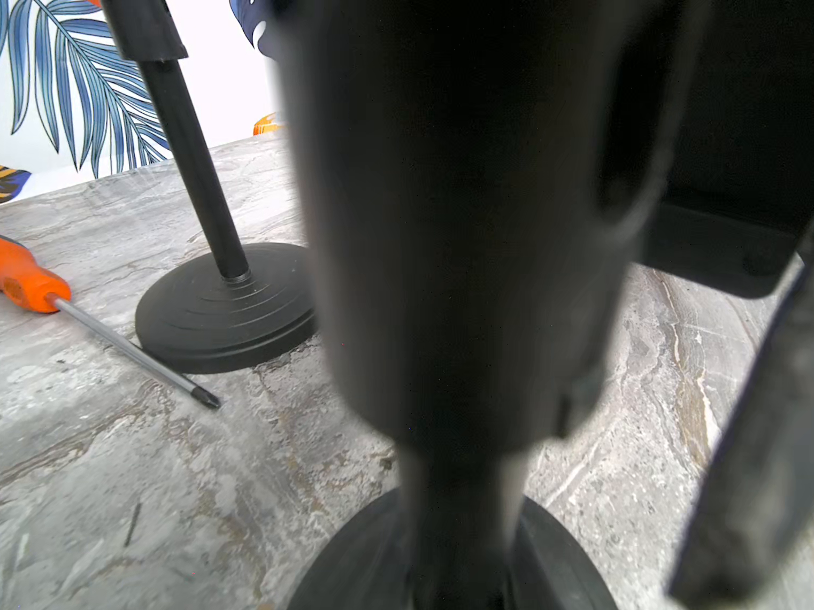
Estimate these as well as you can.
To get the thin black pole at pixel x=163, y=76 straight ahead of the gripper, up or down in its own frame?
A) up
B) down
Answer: A
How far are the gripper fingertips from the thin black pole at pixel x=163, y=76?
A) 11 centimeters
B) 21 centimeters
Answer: B
